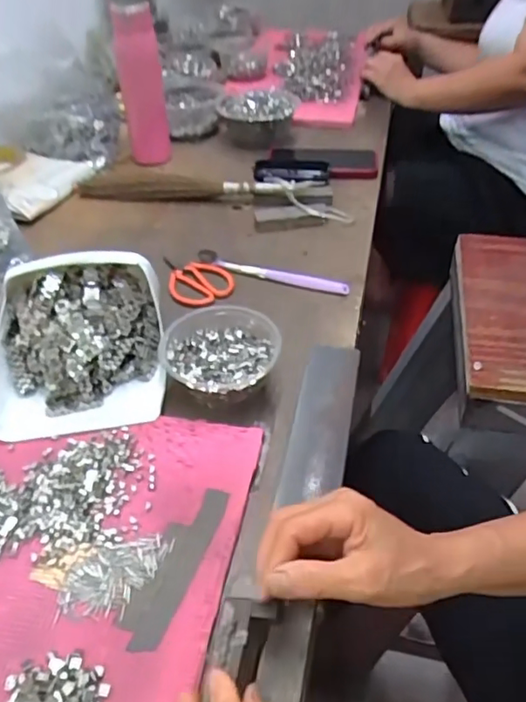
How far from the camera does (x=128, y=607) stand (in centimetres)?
37.3

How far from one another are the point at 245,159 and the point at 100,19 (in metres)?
0.461

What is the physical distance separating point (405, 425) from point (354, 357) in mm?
555

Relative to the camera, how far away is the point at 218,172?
36.34 inches

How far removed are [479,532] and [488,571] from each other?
0.091 ft

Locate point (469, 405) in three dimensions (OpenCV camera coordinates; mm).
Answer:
(212, 55, 585)

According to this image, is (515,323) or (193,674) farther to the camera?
(515,323)

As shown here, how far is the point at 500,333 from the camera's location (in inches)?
24.56

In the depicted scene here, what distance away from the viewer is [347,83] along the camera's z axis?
113.7 cm

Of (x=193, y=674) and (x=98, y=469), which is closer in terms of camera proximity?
(x=193, y=674)

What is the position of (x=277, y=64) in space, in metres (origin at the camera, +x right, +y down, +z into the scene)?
(0.031, -0.605, 1.203)

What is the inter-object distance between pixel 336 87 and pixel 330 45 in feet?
1.123

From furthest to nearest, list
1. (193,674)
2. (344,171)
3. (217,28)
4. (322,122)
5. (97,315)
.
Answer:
(217,28) > (322,122) > (344,171) > (97,315) > (193,674)

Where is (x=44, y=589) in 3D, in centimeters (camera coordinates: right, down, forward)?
(-14.6, 15.9, 38.4)

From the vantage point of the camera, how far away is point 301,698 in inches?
13.48

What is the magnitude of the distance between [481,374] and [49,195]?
1.981ft

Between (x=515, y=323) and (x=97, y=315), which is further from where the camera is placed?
(x=515, y=323)

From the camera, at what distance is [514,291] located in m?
0.681

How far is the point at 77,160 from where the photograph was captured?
88.3 centimetres

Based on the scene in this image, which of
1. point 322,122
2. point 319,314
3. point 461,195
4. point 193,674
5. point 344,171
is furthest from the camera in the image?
point 461,195

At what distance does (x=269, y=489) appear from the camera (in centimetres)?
44.6

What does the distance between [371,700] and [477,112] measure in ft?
3.396

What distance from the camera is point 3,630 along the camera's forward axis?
14.43 inches
